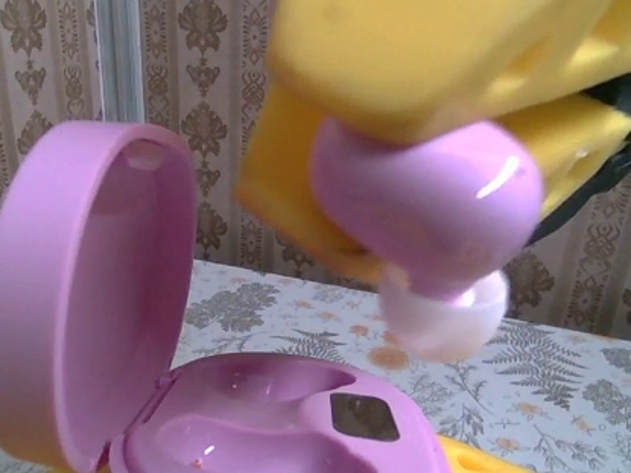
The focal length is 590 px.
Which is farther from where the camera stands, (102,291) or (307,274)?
(307,274)

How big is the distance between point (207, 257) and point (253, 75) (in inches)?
10.61

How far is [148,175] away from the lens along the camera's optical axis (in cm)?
8.5

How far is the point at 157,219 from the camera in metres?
0.09

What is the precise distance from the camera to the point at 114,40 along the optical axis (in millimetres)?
753

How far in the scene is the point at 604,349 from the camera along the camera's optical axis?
2.048 ft

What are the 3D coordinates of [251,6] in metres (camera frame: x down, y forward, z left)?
(-0.275, 0.712, 0.077)

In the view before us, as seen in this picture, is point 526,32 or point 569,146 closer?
point 526,32

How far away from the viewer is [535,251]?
70.6 cm

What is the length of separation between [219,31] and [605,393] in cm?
58.0

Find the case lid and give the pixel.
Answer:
[81,300]

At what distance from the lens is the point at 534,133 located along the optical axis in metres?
0.08

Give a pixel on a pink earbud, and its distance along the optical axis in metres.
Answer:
[431, 193], 0.049 metres

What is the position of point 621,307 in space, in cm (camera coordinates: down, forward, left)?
(8.2, 69.8, -34.7)

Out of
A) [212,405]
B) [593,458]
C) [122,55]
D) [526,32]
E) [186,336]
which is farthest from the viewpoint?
[122,55]

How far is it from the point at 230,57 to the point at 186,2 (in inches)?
3.43

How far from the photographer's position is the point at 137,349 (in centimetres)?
8.9

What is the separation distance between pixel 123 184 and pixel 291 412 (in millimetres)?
38

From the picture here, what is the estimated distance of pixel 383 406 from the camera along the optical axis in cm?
8.0
